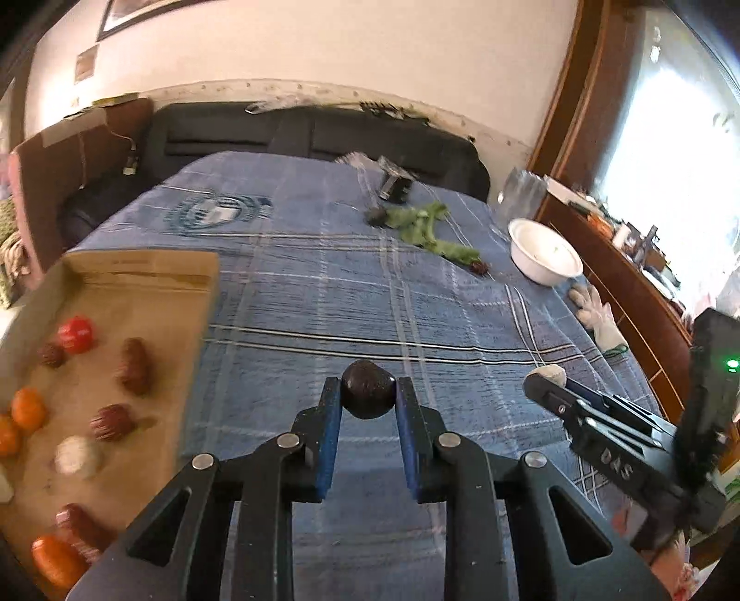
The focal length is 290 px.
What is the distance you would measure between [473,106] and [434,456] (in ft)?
5.468

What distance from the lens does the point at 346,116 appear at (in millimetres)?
1085

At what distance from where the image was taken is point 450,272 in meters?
0.327

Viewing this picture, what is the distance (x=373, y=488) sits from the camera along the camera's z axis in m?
0.149

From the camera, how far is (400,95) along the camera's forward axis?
3.772 ft

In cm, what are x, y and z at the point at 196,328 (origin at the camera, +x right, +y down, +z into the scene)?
(-11.0, 1.1, 15.8)

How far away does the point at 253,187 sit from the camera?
0.424 m

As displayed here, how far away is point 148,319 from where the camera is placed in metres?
0.186

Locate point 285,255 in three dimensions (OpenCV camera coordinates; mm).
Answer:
(-90, -60, 292)

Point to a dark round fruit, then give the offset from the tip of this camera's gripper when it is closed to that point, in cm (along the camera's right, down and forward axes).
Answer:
(368, 389), offset (0.0, -0.3, -1.8)

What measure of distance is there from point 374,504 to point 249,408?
0.100 meters

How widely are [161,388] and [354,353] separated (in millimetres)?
151

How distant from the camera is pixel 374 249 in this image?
0.333 metres

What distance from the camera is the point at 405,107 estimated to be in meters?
1.187

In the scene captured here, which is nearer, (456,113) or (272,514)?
(272,514)

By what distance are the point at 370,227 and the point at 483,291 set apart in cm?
18.0

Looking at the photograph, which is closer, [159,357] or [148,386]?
[148,386]

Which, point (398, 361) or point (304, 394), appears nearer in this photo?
point (304, 394)

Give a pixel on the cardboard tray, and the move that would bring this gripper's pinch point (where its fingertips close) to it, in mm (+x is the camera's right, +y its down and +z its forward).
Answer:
(153, 296), offset (-195, -48, 73)
